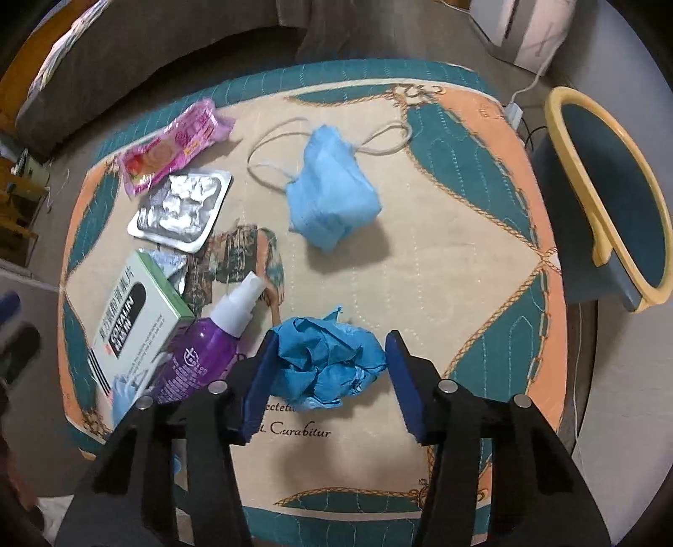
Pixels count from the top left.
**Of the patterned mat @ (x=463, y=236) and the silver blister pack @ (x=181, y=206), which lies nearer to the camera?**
Pretty sure it's the patterned mat.

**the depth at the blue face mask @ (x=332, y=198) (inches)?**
Around 5.1 inches.

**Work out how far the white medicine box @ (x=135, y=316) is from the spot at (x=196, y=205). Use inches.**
Best guess: 3.7 inches.

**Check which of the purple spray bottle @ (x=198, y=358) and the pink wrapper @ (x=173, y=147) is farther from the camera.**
The pink wrapper is further.

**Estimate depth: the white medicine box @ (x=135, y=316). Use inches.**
I'd say 5.5 inches.

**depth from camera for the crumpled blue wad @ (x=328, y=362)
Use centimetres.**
About 11.7 centimetres from the camera.

